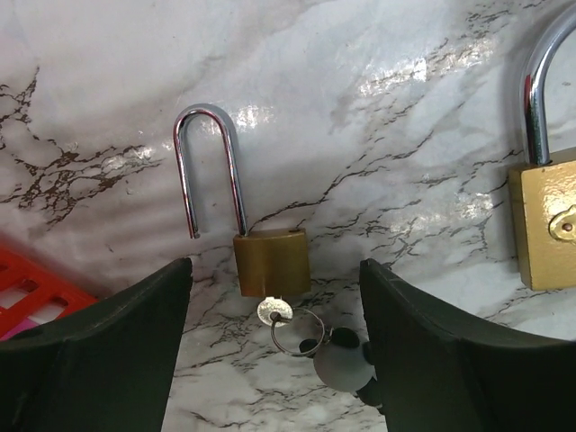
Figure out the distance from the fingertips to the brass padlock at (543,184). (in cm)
roughly 10.4 cm
